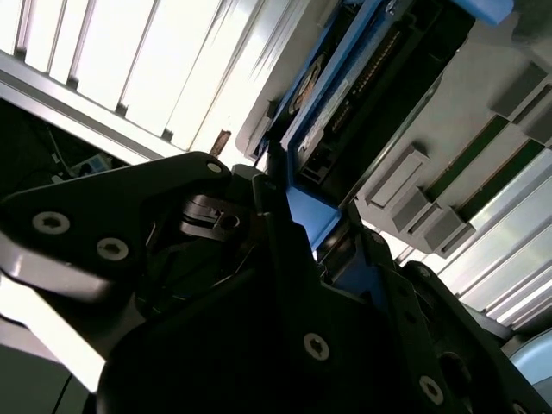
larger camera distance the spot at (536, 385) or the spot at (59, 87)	spot at (536, 385)
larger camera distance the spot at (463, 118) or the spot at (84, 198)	spot at (463, 118)
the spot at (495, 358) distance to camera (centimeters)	8.9
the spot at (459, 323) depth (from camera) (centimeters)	10.0
